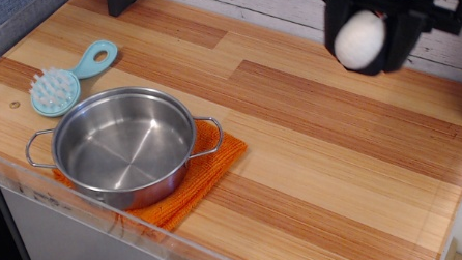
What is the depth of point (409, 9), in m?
0.38
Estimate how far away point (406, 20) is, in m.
0.38
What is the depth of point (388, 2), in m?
0.39
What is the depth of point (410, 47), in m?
0.39
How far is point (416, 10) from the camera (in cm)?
37.4
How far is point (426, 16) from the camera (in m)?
0.37
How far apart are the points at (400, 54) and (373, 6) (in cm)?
3.4
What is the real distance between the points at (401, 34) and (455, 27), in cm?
3.1
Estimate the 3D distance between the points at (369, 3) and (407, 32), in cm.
3.0
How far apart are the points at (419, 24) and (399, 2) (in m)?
0.02
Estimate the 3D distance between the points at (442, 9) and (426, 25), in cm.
1.3
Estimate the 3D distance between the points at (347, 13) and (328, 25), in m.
0.01
